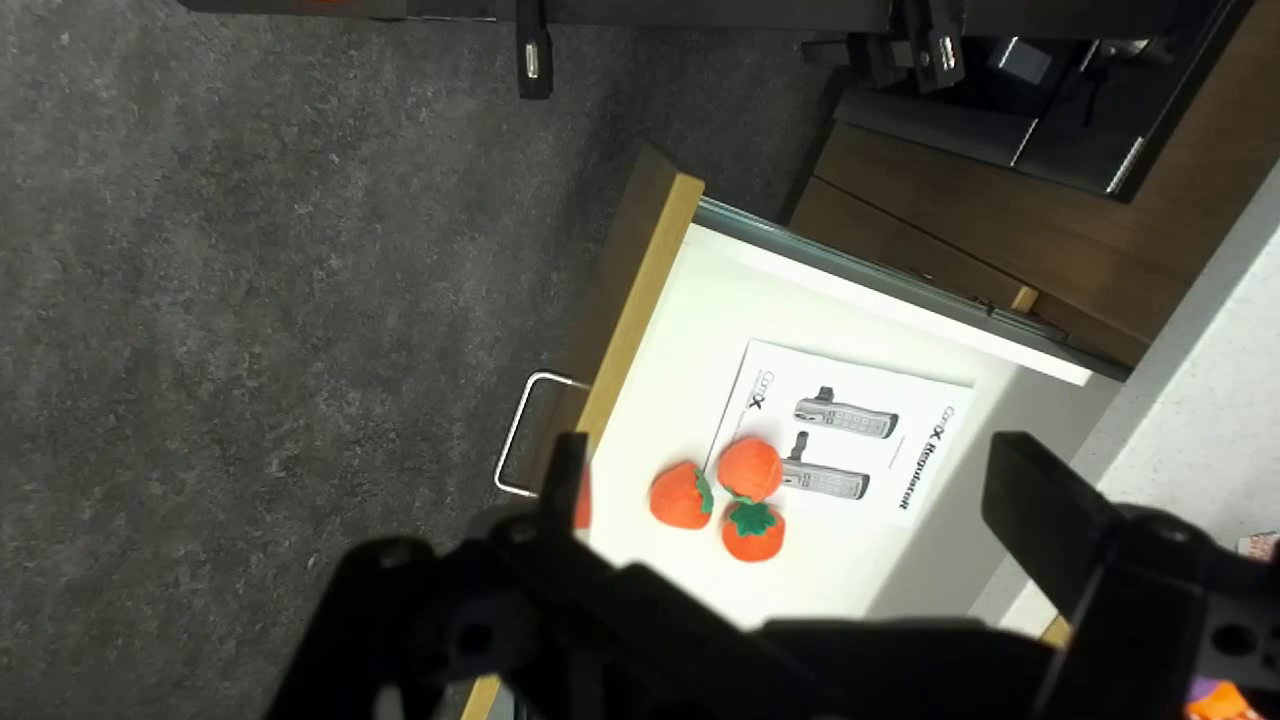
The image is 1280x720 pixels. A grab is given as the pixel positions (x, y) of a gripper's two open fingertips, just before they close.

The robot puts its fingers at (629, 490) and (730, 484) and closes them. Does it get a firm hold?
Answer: No

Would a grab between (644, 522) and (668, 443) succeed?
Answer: No

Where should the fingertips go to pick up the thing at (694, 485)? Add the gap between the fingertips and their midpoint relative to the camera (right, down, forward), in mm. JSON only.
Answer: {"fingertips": [[641, 492], [718, 491]], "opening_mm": 67, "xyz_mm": [32, 113, 632]}

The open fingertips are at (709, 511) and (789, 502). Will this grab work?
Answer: Yes

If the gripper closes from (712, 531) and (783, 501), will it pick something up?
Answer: Yes

